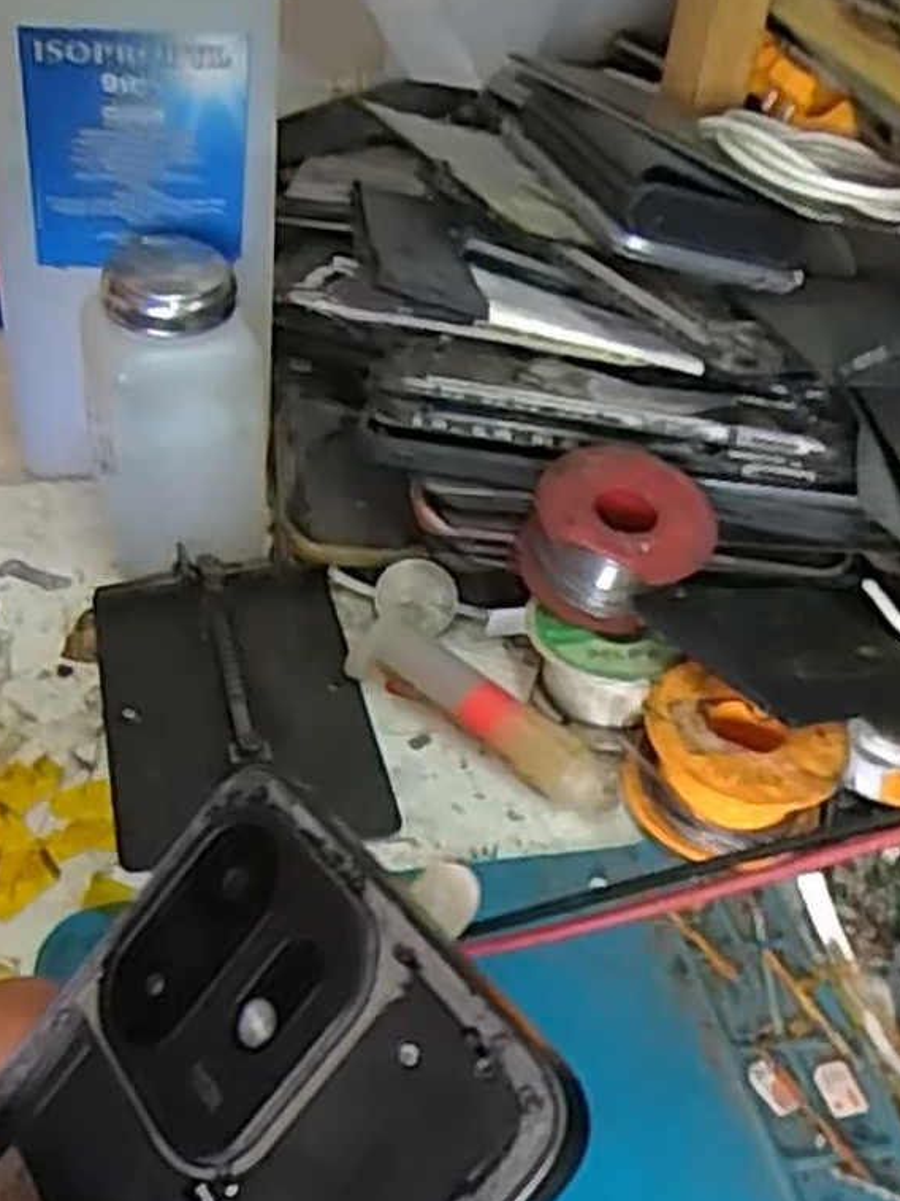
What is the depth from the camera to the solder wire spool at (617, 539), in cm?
37.7
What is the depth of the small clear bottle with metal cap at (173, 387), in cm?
40.9
